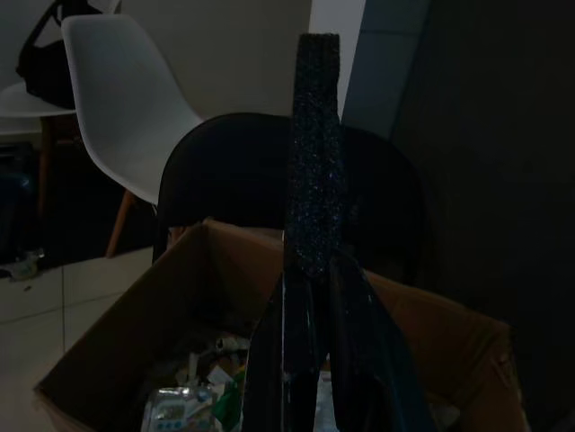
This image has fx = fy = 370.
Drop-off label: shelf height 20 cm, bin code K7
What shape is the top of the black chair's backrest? Rounded, like an arch
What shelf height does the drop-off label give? The label gives a shelf height of 20 cm.
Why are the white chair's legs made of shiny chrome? They aren't; they look like brown wood.
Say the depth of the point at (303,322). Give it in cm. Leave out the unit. 7.4
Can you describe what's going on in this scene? A dark gripper with a rough, foam-like piece at its tip reaches over an open cardboard box holding a jumble of small items. Behind the box are a black chair and a white chair with wooden legs, and a dark bag rests on a white surface in the corner. The room is dimly lit and has a light tiled floor.
